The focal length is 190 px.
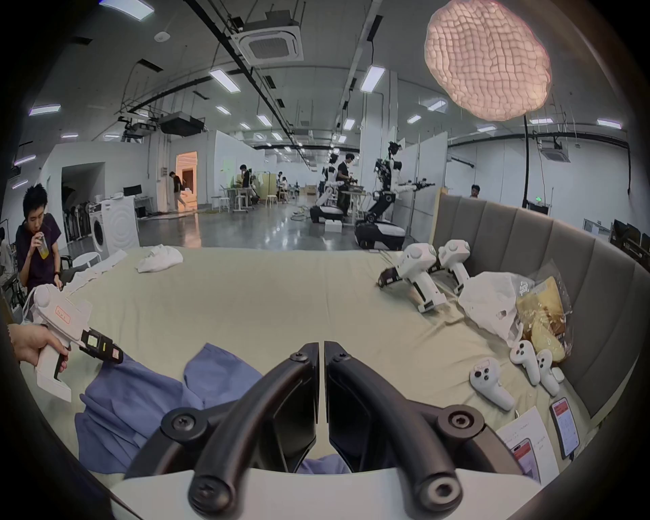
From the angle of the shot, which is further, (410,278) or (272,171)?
(272,171)

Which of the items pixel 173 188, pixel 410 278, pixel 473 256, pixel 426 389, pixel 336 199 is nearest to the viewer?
pixel 426 389

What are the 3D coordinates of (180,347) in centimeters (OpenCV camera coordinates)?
(-31.4, 18.9, 31.2)

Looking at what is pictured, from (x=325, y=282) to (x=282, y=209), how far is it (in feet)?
17.960

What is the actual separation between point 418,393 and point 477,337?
0.267 meters

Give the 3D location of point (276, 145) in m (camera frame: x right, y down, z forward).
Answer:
(-1.852, -4.307, 6.251)

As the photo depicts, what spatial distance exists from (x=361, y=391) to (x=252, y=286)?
0.588 metres

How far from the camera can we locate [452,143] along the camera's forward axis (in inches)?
243.50

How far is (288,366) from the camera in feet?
0.244

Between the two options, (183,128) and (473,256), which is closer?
(473,256)

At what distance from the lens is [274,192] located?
251.14 inches

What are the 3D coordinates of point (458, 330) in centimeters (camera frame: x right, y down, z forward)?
(35.6, 18.8, 41.6)

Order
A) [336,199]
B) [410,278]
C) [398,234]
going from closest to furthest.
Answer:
[410,278] → [398,234] → [336,199]

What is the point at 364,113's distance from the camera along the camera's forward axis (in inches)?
186.72

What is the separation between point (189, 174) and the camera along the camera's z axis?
5.587m

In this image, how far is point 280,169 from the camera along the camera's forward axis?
6.493m

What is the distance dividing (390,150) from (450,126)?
6609mm

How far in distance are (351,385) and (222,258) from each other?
34.31 inches

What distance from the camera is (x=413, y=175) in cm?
303.0

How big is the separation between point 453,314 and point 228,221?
15.243 feet

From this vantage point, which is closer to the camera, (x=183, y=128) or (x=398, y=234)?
(x=398, y=234)

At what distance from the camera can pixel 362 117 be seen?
4.861 meters

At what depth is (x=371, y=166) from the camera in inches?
202.39
